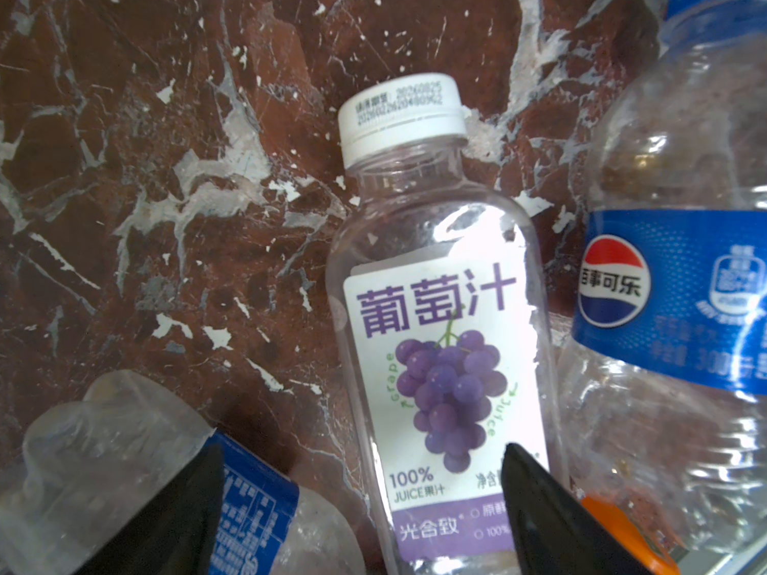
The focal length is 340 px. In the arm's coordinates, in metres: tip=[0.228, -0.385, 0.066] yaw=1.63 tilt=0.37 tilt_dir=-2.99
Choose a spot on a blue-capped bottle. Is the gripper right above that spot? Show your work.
Blue-capped bottle: pixel (723, 154)
Spot straight below the gripper: (360, 434)
Error right in the picture ~ 0.094 m
Error up in the picture ~ 0.079 m
Picture right, in the arm's axes = (cos(yaw), sin(yaw)) = (cos(1.63), sin(1.63)) = (-0.059, 0.998)
Picture up, in the arm's axes = (-sin(yaw), cos(yaw)) = (-0.998, -0.059)
Move = error right * picture right + error up * picture up = 0.094 * (-0.059, 0.998) + 0.079 * (-0.998, -0.059) = (-0.084, 0.089) m
Goal = tip + move = (0.228, -0.385) + (-0.084, 0.089) = (0.144, -0.296) m
Distance to move = sqrt((-0.084)**2 + 0.089**2) = 0.122 m
Lined up (within 0.02 m)? 0.122 >= 0.02, so no
